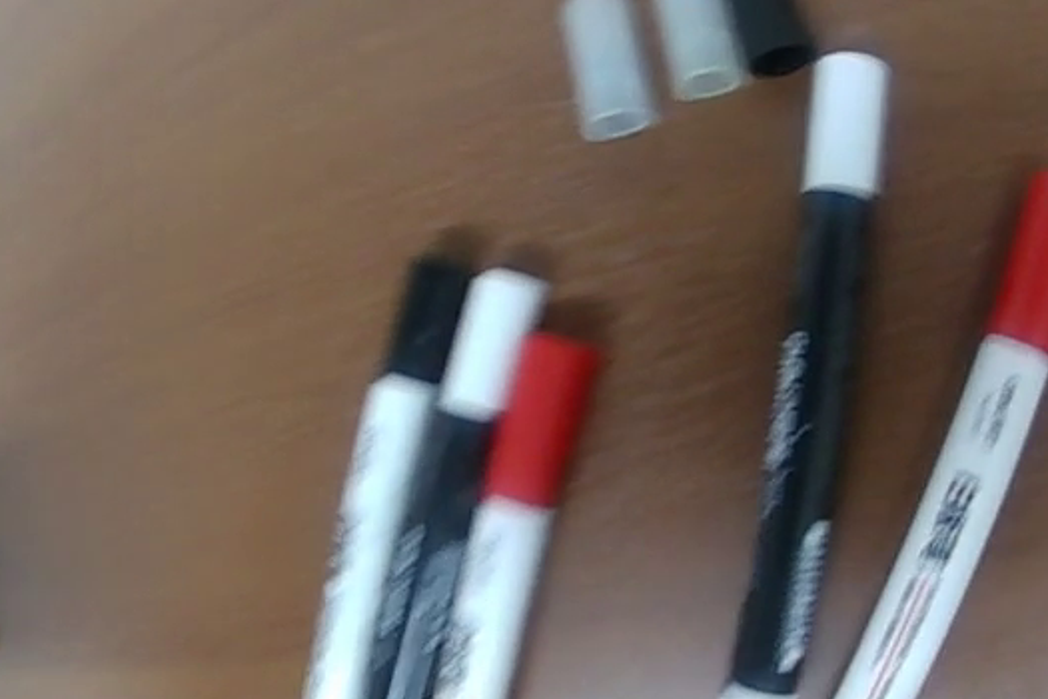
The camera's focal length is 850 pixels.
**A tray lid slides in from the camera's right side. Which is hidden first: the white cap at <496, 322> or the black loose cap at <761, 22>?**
the black loose cap

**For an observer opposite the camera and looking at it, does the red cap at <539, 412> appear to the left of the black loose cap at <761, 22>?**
no

